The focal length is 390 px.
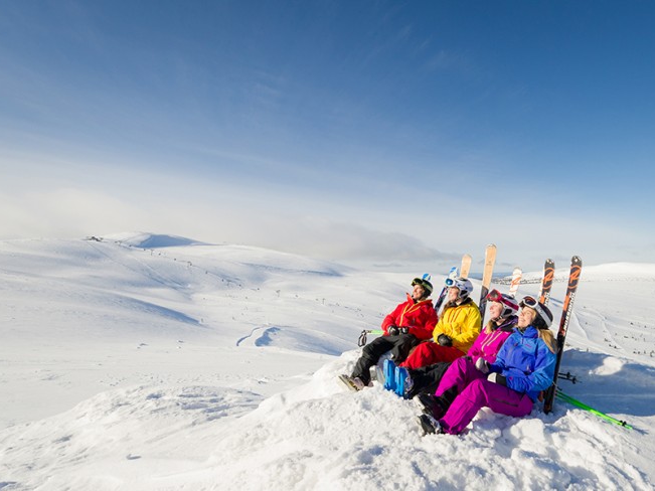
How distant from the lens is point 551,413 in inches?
180

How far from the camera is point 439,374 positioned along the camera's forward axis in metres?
4.81

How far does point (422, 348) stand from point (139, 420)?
465cm

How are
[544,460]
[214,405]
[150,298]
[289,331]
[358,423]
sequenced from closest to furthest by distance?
[544,460] → [358,423] → [214,405] → [289,331] → [150,298]

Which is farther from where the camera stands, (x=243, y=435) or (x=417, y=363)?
(x=417, y=363)

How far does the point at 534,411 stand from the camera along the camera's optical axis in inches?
181

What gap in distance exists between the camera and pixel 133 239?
56869 mm

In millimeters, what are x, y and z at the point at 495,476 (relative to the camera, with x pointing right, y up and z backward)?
(1380, -1904, -3218)

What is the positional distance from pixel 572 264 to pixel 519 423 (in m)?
3.94

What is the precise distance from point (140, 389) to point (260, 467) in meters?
5.15

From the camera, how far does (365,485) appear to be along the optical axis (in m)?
2.93

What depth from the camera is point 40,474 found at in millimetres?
4865

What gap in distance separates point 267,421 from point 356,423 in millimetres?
1150

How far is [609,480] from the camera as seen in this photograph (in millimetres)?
3423

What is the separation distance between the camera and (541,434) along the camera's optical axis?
3.97 meters

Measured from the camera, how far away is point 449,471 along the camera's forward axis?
10.5 ft

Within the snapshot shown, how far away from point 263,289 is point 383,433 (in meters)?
28.9

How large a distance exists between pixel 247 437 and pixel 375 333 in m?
3.96

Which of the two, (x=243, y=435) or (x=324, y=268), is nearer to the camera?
(x=243, y=435)

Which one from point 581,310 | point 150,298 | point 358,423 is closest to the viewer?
point 358,423

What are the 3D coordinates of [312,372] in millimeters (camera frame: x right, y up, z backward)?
(-439, -3644, -11051)

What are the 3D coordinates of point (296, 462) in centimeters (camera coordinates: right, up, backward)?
(-28, -194, -346)

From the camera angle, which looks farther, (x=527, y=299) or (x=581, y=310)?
(x=581, y=310)
